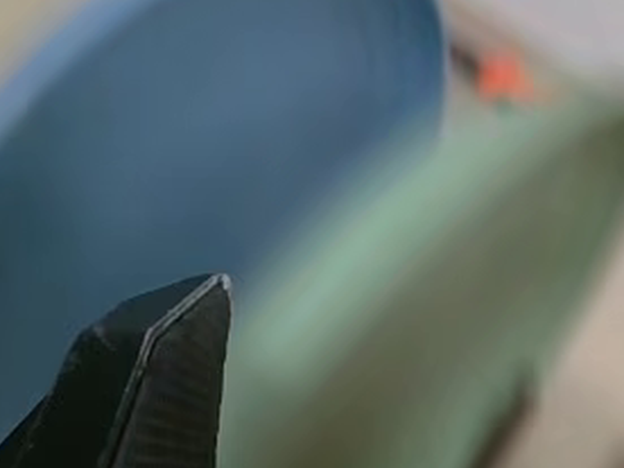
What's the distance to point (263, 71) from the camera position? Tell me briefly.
I'd estimate 22.7 cm.
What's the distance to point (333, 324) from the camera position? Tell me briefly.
I'd estimate 12.6 cm.
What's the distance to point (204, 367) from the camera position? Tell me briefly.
I'd estimate 9.1 cm.
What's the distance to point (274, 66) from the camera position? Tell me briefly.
I'd estimate 23.0 cm.
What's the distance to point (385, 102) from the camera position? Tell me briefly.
I'd estimate 27.0 cm.
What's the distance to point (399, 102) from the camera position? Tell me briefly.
I'd estimate 27.5 cm.
